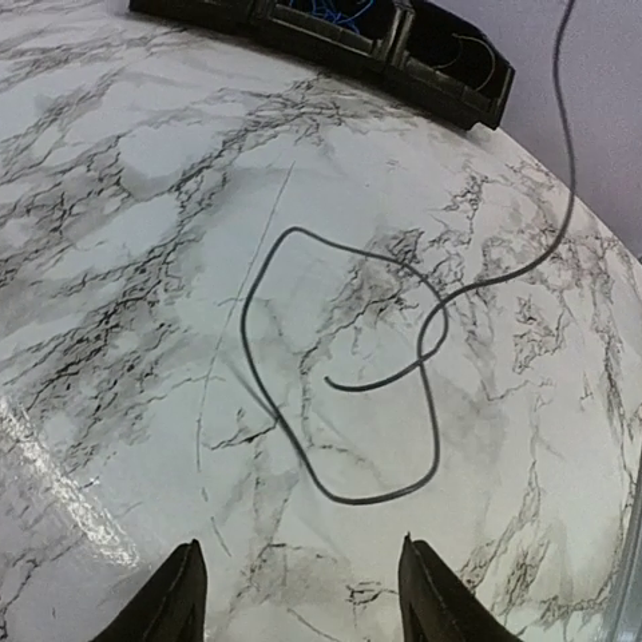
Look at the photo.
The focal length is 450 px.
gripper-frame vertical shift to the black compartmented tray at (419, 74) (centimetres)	14.7 up
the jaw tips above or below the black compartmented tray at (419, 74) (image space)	below
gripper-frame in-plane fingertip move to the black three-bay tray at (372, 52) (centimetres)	6.0 right, then 16.2 up
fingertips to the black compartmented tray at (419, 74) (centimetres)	38.4
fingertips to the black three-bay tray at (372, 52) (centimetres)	37.4
